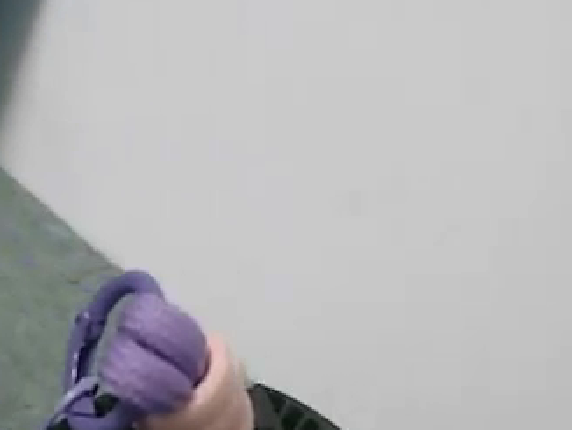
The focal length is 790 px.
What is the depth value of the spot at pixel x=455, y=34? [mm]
429

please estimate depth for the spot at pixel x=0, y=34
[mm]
590

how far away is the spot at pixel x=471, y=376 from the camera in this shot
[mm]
461

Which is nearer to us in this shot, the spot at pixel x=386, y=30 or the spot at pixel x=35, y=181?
spot at pixel x=386, y=30

